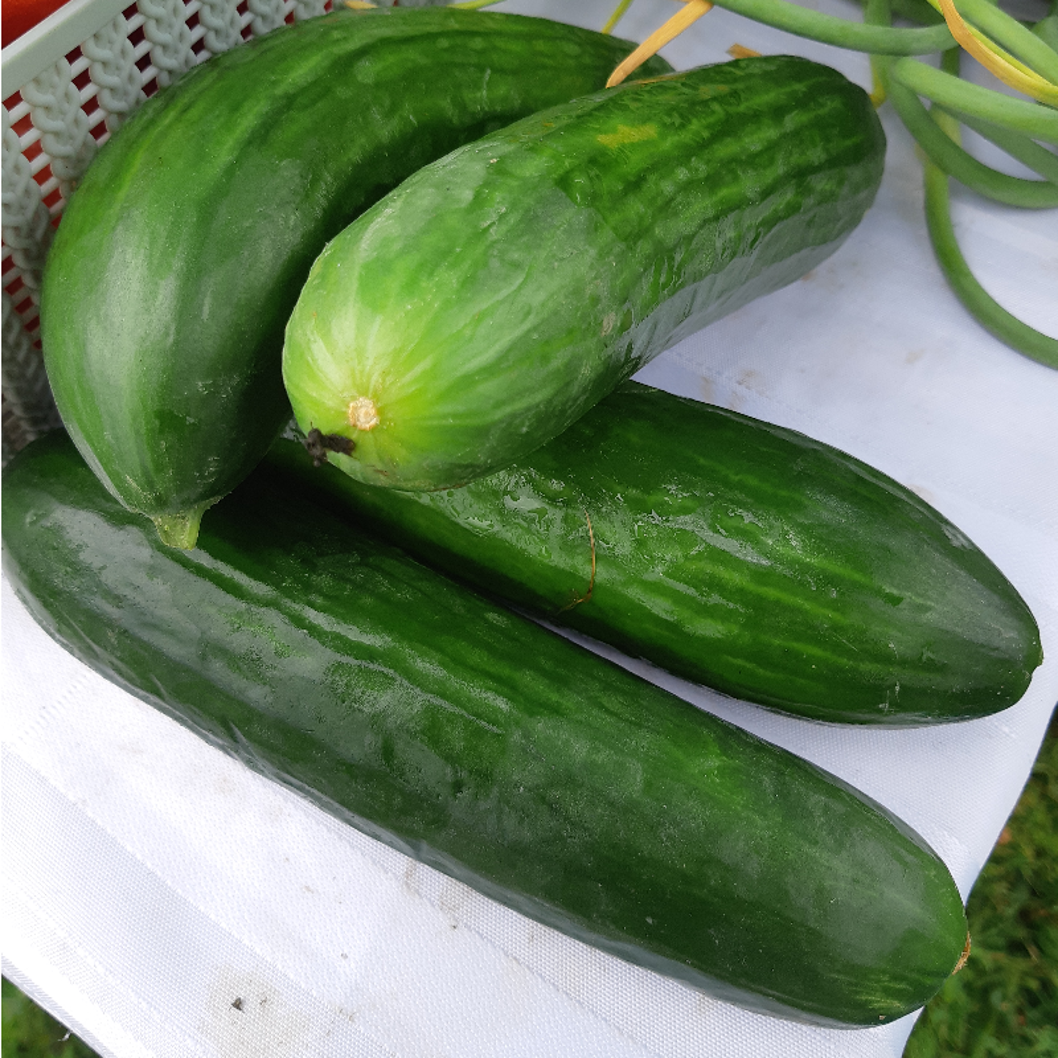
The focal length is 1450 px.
Q1. I'm about to grab the cucumber at 728,562. How wide is it?
A1. About 6.5 cm

